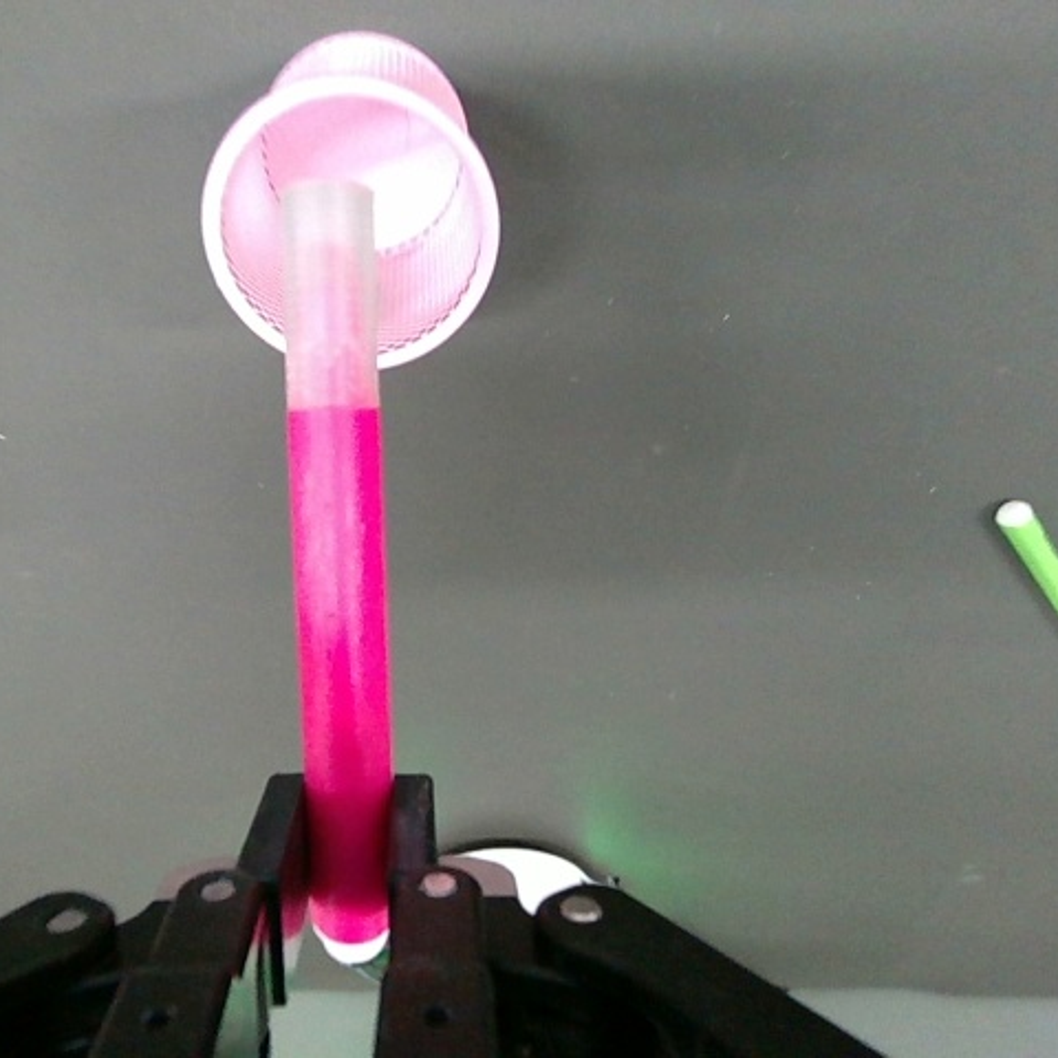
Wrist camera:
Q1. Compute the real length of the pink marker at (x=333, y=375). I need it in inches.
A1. 5.1 inches

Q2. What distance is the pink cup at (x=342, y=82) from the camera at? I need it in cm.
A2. 23.5 centimeters

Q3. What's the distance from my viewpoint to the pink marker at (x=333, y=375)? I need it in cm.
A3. 13.6 centimeters

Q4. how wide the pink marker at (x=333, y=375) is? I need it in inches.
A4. 0.6 inches

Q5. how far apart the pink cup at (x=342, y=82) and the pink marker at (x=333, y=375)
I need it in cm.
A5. 14.1 centimeters

